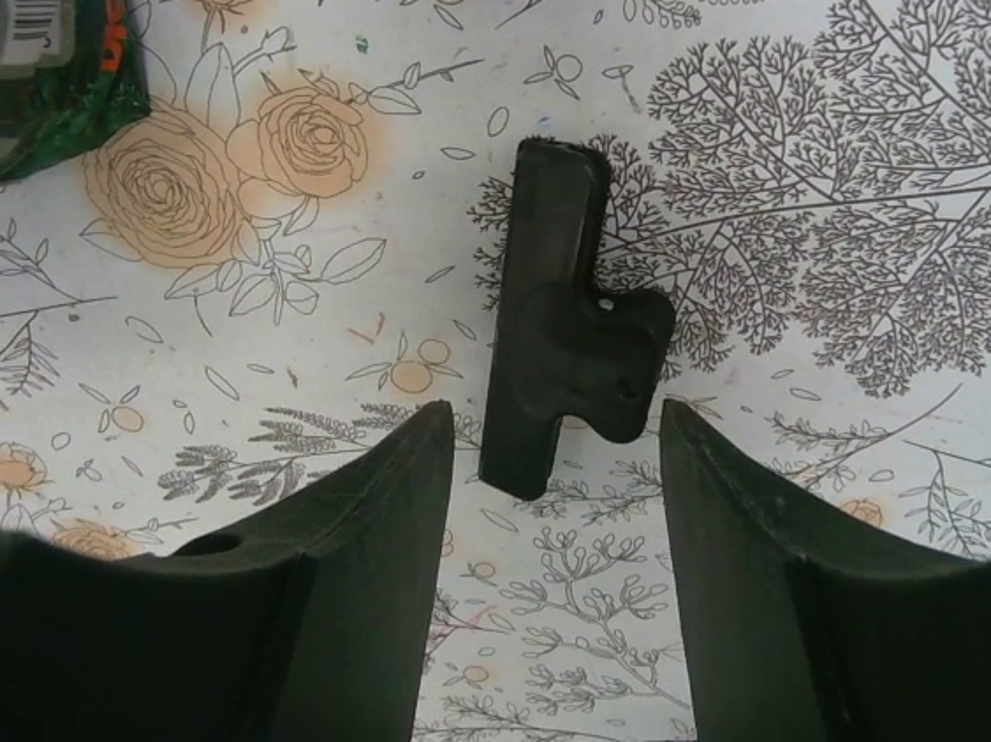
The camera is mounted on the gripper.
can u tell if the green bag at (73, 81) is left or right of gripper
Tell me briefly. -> It's left for the green bag.
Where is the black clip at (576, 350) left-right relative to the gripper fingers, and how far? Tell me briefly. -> Something like 4 millimetres right.
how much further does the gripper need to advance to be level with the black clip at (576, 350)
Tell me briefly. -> Roughly 25 millimetres ahead of the tips.
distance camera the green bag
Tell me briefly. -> 137 millimetres or so.
